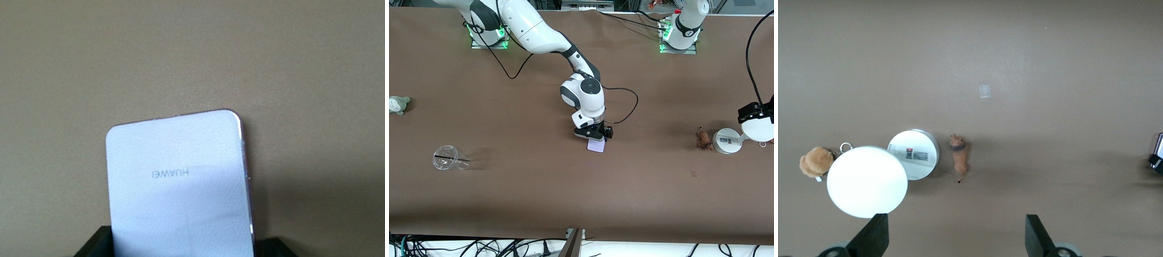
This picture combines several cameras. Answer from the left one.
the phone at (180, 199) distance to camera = 5.2 inches.
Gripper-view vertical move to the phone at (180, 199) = Up.
